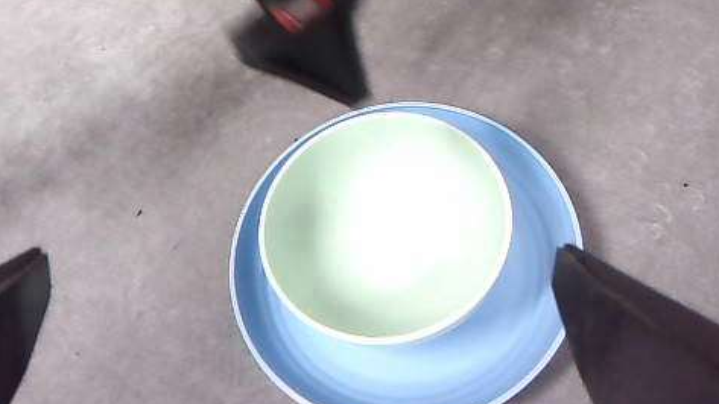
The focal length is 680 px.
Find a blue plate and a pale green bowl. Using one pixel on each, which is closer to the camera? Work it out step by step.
Blue plate: pixel (443, 380), depth ~ 36.3 cm
Pale green bowl: pixel (385, 234), depth ~ 41.8 cm
Compare the depths: 36.3 < 41.8
Closer to the camera: blue plate
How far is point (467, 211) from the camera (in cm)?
39.1
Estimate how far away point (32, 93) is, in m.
0.590
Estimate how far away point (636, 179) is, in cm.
40.5
